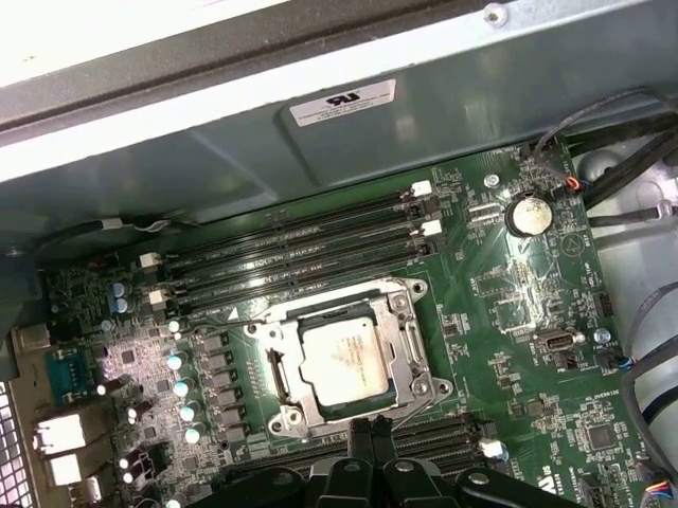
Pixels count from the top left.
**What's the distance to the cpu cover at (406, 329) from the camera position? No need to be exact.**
222mm.

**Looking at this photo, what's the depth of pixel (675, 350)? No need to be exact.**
174mm.

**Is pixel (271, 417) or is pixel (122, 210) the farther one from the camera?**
Pixel (271, 417).

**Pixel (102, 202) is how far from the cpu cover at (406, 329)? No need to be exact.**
154mm.

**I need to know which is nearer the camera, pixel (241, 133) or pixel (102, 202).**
Pixel (241, 133).

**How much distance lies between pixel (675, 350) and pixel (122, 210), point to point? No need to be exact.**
245mm.

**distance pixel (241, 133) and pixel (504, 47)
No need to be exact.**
76mm.

